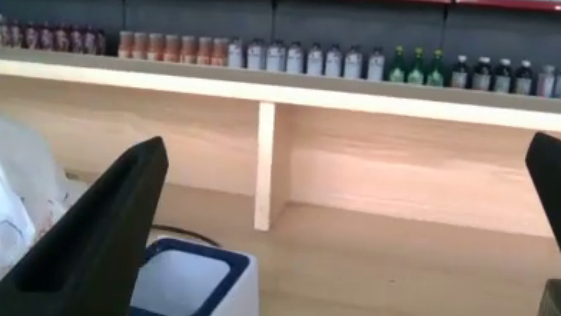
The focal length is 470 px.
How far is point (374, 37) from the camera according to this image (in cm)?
206.4

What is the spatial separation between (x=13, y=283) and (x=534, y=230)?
0.621 meters

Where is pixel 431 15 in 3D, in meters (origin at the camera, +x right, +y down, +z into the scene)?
(0.651, -0.614, 1.980)

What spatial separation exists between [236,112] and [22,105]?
348 mm

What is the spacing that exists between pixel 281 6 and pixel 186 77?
169.4 centimetres

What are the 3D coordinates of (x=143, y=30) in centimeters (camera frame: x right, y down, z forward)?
(-65.5, -61.8, 235.0)

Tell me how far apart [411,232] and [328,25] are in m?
1.669

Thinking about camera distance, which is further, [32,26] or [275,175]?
[32,26]

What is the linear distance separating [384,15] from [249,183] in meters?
1.601

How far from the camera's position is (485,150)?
0.572 metres

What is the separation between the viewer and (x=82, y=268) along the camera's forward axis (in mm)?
82

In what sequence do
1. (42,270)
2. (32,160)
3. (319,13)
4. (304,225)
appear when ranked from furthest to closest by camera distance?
(319,13)
(304,225)
(32,160)
(42,270)

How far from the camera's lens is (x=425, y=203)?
60.3 cm

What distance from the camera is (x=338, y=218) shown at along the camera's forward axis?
61.6 cm

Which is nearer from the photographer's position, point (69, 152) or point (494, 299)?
point (494, 299)

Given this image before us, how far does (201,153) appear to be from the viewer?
2.191 ft

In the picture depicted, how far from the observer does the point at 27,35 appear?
2339mm

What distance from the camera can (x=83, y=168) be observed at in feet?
2.451

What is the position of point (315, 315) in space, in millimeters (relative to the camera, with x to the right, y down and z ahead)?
(35, 150, 443)

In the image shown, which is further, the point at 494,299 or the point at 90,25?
the point at 90,25

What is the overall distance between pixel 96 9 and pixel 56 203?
7.106ft

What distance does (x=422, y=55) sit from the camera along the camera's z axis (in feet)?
6.532

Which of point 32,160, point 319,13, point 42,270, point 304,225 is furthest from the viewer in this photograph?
point 319,13
